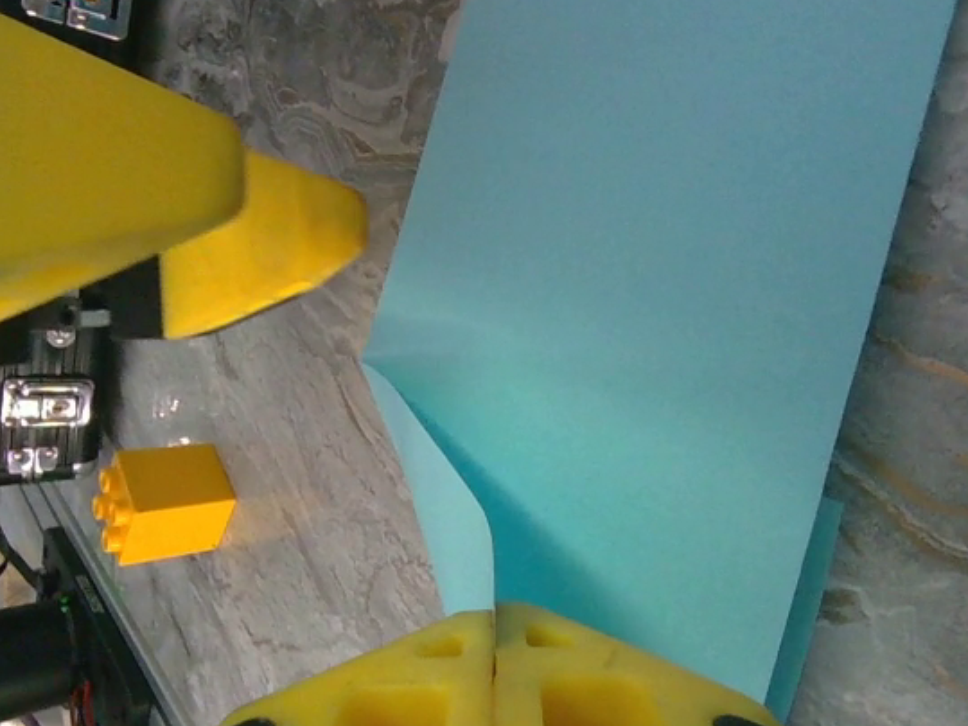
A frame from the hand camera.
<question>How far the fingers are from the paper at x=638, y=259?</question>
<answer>74 mm</answer>
